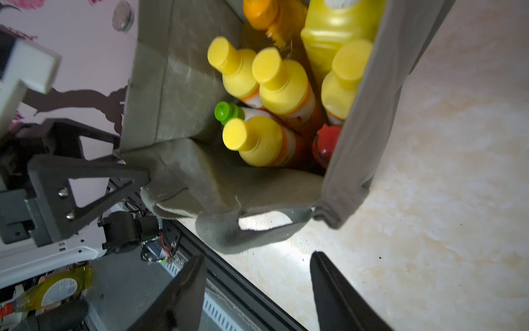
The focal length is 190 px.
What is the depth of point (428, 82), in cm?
30.1
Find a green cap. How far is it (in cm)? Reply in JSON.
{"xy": [228, 111], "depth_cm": 20.9}
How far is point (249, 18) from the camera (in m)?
0.20
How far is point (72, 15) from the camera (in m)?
0.49
